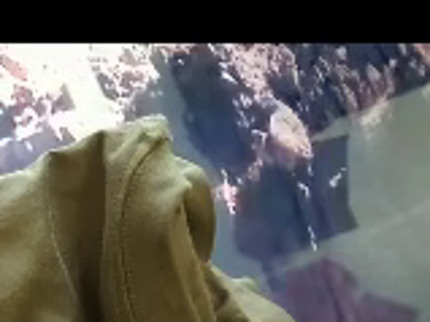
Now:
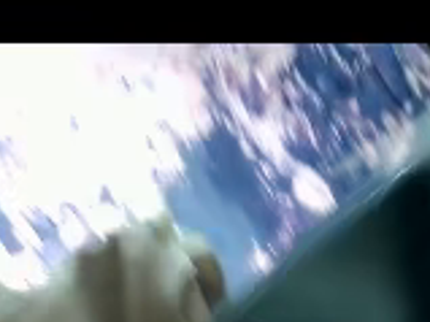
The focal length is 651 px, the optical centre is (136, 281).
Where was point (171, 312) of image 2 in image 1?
[155, 237]
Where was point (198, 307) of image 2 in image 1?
[184, 236]
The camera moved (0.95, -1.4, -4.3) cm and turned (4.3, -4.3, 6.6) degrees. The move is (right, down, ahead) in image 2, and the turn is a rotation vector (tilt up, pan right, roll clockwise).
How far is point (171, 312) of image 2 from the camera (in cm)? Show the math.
Match in image 1: (155, 237)
Lens distortion: small
Corrected for the turn = (155, 237) rotated by (-4.3, 4.3, -6.6) degrees = (202, 281)
Shift in x = 202 - 171 = 31 px
Pixels from centre = 202 - 136 = 66 px
Depth = (focal length * move right - pixels from centre * move ahead) / shift = (651 * 0.95 - 66 * (-4.3)) / 31 = (618.45 - (-283.8)) / 31 = 902.25 / 31 = 29.1 cm
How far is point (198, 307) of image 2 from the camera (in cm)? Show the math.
Match in image 1: (184, 236)
Lens distortion: small
Corrected for the turn = (184, 236) rotated by (-4.3, 4.3, -6.6) degrees = (230, 277)
Shift in x = 230 - 198 = 32 px
Pixels from centre = 230 - 136 = 94 px
Depth = (focal length * move right - pixels from centre * move ahead) / shift = (651 * 0.95 - 94 * (-4.3)) / 32 = (618.45 - (-404.2)) / 32 = 1022.65 / 32 = 32.0 cm
